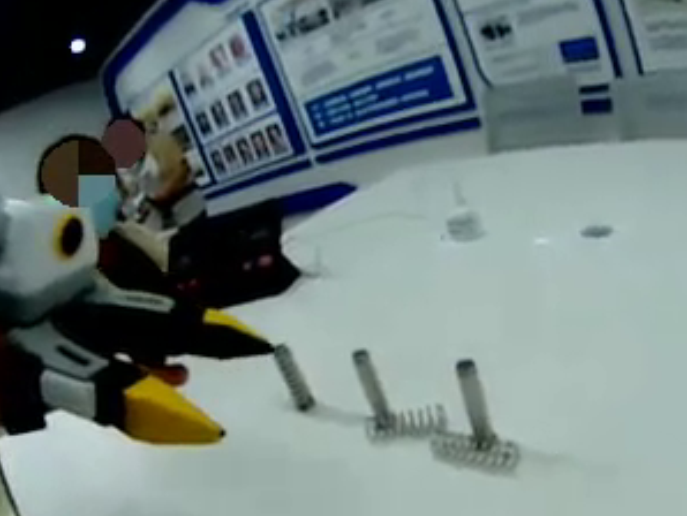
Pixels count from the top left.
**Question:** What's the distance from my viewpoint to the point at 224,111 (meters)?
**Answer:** 3.406 m

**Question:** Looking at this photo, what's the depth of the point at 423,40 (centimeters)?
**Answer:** 227.5 cm

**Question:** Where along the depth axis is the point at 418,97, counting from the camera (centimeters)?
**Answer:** 245.8 cm

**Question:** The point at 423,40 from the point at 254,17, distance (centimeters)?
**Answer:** 118.9 cm

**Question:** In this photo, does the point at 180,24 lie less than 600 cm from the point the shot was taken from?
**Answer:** yep

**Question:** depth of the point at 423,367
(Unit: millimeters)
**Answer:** 366 mm

